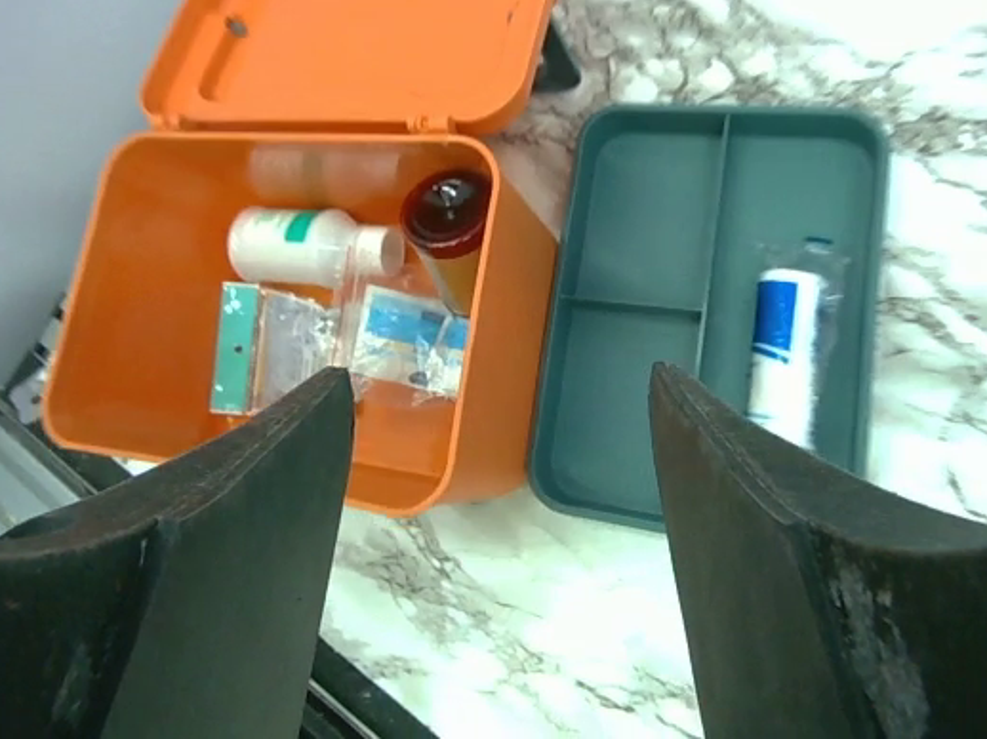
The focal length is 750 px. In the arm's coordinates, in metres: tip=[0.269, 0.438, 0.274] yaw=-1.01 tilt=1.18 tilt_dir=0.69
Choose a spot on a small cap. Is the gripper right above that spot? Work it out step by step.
Small cap: pixel (378, 244)
Spot straight below the gripper: (670, 459)
Gap right in the image: about -0.148 m
Gap up in the image: about 0.118 m
Image right, in the arm's axes = (cos(yaw), sin(yaw)) = (cos(-1.01), sin(-1.01)) = (0.532, -0.847)
Image up, in the arm's axes = (-sin(yaw), cos(yaw)) = (0.847, 0.532)
Move = gap right * image right + gap up * image up = -0.148 * (0.532, -0.847) + 0.118 * (0.847, 0.532) = (0.021, 0.188) m
Goal = tip + move = (0.269, 0.438) + (0.021, 0.188) = (0.290, 0.626) m
Length of the move = sqrt(0.021^2 + 0.188^2) = 0.189 m
Lined up (within 0.02 m)? 0.189 >= 0.02, so no
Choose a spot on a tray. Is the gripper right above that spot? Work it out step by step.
Tray: pixel (683, 191)
Spot straight below the gripper: (670, 459)
Gap right in the image: about 0.016 m
Gap up in the image: about 0.142 m
Image right, in the arm's axes = (cos(yaw), sin(yaw)) = (cos(-1.01), sin(-1.01)) = (0.532, -0.847)
Image up, in the arm's axes = (-sin(yaw), cos(yaw)) = (0.847, 0.532)
Move = gap right * image right + gap up * image up = 0.016 * (0.532, -0.847) + 0.142 * (0.847, 0.532) = (0.129, 0.062) m
Goal = tip + move = (0.269, 0.438) + (0.129, 0.062) = (0.398, 0.500) m
Length of the move = sqrt(0.129^2 + 0.062^2) = 0.143 m
Lined up (within 0.02 m)? 0.143 >= 0.02, so no
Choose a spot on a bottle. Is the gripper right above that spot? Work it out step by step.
Bottle: pixel (277, 244)
Spot straight below the gripper: (670, 459)
Gap right in the image: about -0.209 m
Gap up in the image: about 0.122 m
Image right, in the arm's axes = (cos(yaw), sin(yaw)) = (cos(-1.01), sin(-1.01)) = (0.532, -0.847)
Image up, in the arm's axes = (-sin(yaw), cos(yaw)) = (0.847, 0.532)
Move = gap right * image right + gap up * image up = -0.209 * (0.532, -0.847) + 0.122 * (0.847, 0.532) = (-0.008, 0.242) m
Goal = tip + move = (0.269, 0.438) + (-0.008, 0.242) = (0.261, 0.680) m
Length of the move = sqrt((-0.008)^2 + 0.242^2) = 0.242 m
Lined up (within 0.02 m)? 0.242 >= 0.02, so no
